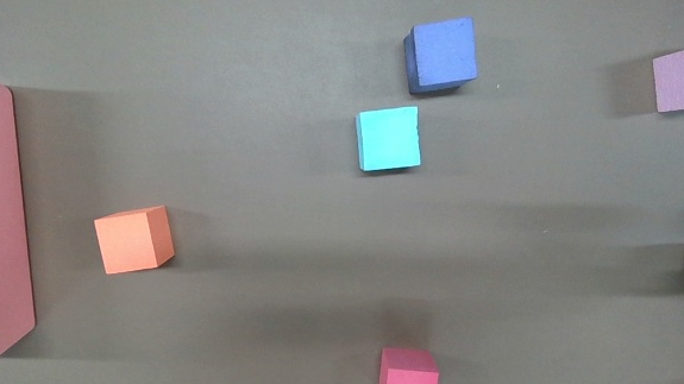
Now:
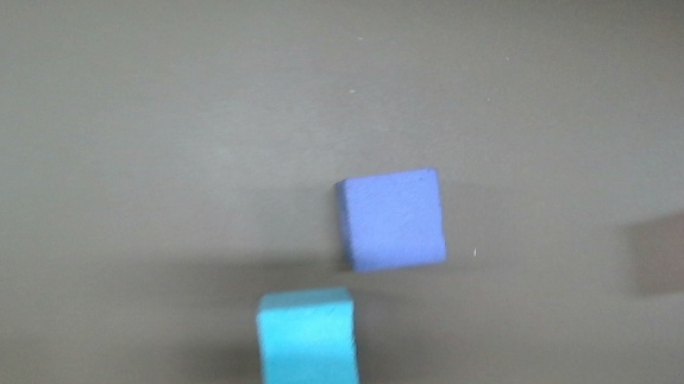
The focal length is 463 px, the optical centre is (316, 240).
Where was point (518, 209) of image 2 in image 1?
[529, 55]
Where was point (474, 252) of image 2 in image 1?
[497, 86]
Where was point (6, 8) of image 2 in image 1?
out of view
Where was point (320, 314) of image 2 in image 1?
[397, 113]
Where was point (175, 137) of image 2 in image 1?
[298, 9]
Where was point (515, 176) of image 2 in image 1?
[528, 31]
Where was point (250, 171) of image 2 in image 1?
[347, 32]
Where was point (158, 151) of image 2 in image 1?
[287, 19]
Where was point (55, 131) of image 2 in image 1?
[220, 8]
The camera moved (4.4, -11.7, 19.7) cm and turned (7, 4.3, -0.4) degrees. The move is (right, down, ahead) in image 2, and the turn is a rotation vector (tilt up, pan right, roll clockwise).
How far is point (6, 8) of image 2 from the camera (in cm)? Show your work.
Same point in image 1: out of view, so can't triangulate
Depth ≈ 32.3 cm
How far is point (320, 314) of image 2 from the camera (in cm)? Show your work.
Same point in image 1: (397, 113)
Lens distortion: small
Without the rotation = (397, 113) rotated by (-7, -4.3, 0.4) degrees = (361, 174)
Disparity in y = 174 − 314 = -140 px
Pixels from centre = 174 − 240 = -66 px
Depth = (focal length × move down − pixels from centre × move ahead) / disparity = (463 × (-11.7) − (-66) × 19.7) / (-140) = (-5417.1 − (-1300.2)) / (-140) = -4116.9 / (-140) = 29.4 cm
